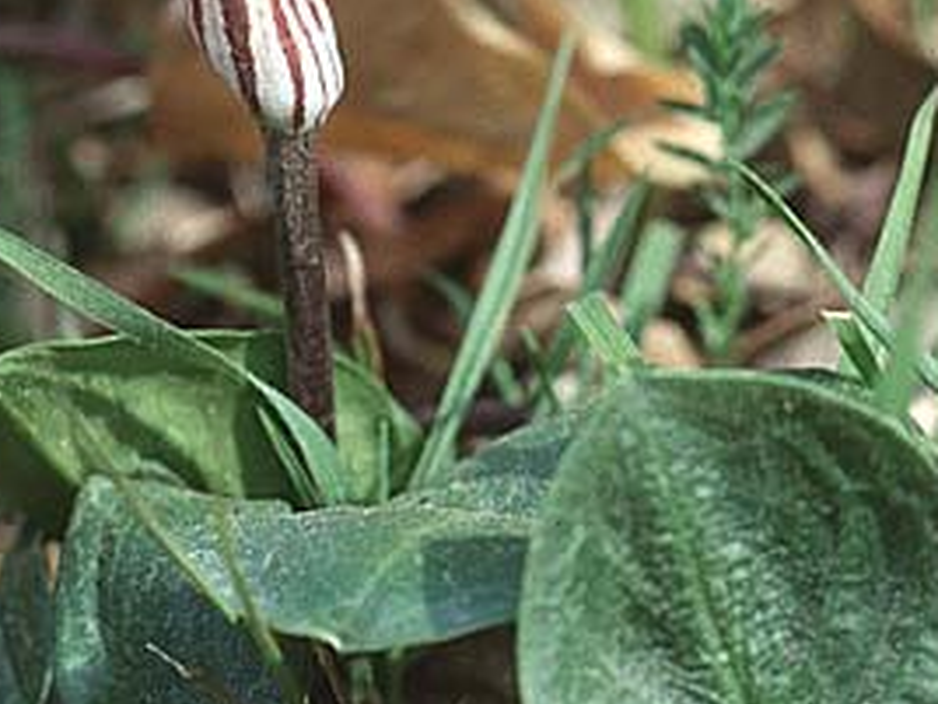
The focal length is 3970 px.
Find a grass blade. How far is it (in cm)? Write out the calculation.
Location: (495, 288)
Endpoints: (428, 485), (572, 43)
Span in pixels = √((572 − 428)² + (485 − 43)²) = 465 px
Physical span ≈ 4.5 cm
Distance = focal length × physical span / span in pixels = 3970 × 4.5 / 465 = 38.4 cm
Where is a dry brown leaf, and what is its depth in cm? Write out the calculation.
Location: (425, 54)
Endpoints: (166, 26), (691, 89)
Span in pixels = √((691 − 166)² + (89 − 26)²) = 529 px
Physical span ≈ 6.7 cm
Distance = focal length × physical span / span in pixels = 3970 × 6.7 / 529 = 50.3 cm
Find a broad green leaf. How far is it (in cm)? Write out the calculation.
Location: (330, 551)
Endpoints: (61, 565), (526, 541)
Span in pixels = √((526 − 61)² + (565 − 541)²) = 466 px
Physical span ≈ 3.8 cm
Distance = focal length × physical span / span in pixels = 3970 × 3.8 / 466 = 32.4 cm
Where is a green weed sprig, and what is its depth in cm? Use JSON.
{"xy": [736, 145], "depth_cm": 40.1}
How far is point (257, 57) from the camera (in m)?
0.348
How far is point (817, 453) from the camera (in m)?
0.323
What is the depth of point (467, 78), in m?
0.493
